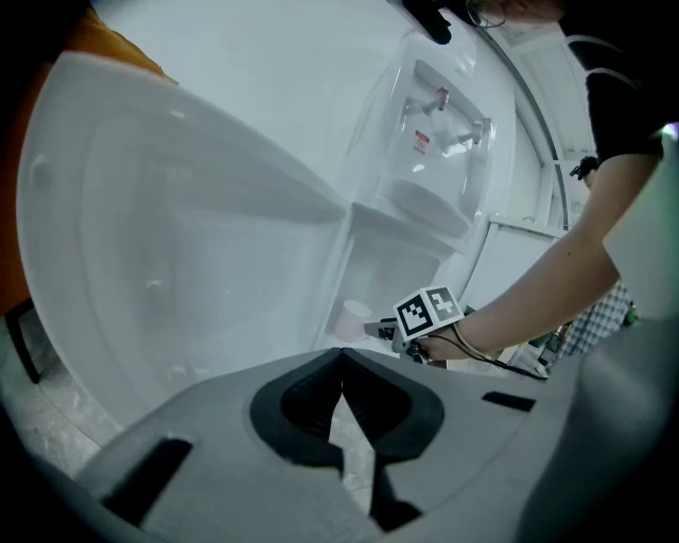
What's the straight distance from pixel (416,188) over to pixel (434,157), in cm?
That's roughly 12.7 cm.
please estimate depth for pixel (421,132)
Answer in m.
The depth is 0.232 m.
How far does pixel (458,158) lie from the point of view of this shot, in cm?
Roughly 26.2 cm from the viewpoint.
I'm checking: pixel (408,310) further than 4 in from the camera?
yes
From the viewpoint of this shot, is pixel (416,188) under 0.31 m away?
yes
